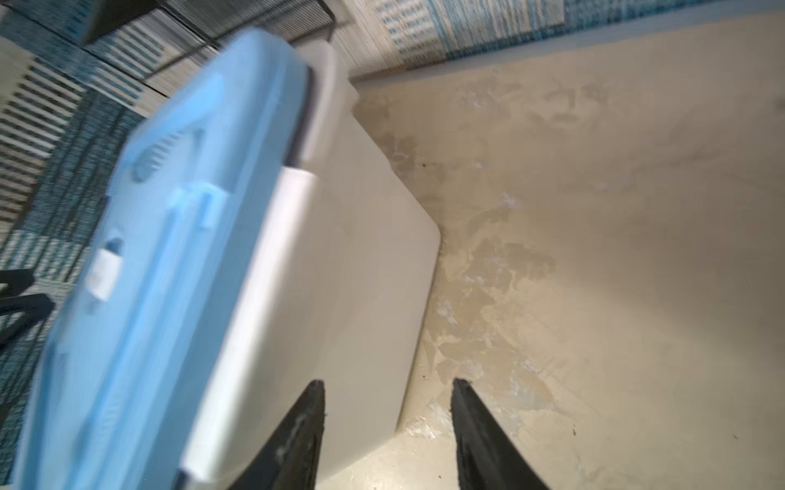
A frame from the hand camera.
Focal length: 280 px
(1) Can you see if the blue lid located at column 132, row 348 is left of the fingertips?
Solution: yes
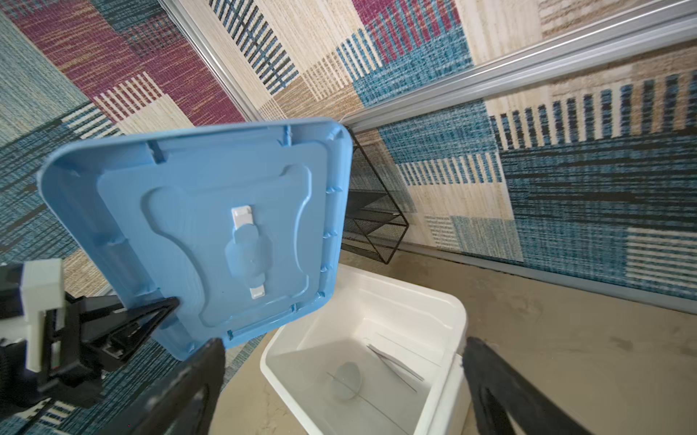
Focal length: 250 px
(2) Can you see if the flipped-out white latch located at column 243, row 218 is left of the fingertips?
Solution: yes
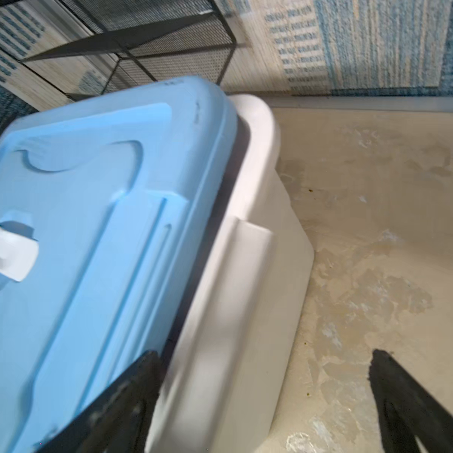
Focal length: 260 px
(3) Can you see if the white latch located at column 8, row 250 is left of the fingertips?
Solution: yes
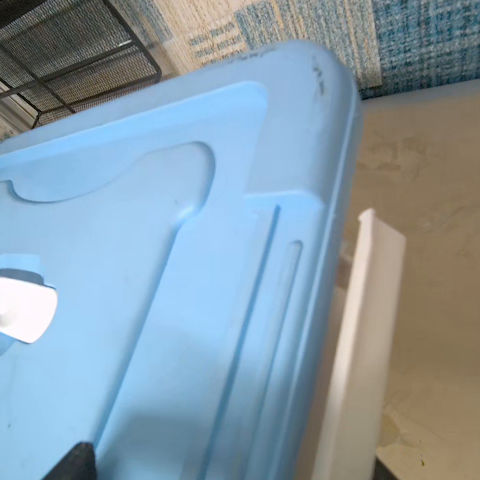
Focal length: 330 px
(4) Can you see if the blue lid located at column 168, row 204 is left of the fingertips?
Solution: yes
